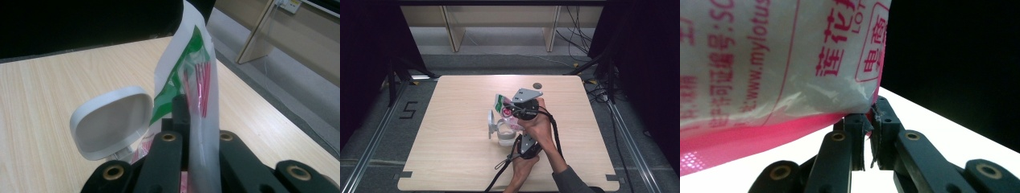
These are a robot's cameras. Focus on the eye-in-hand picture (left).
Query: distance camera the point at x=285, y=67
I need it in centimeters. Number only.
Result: 189.8
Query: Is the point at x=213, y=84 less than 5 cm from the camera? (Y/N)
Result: N
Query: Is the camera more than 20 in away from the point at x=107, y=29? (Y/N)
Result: Y
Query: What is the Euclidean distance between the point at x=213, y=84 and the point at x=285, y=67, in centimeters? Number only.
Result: 223.1
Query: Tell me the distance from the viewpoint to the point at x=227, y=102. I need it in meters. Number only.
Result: 0.425
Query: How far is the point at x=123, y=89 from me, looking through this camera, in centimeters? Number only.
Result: 14.3
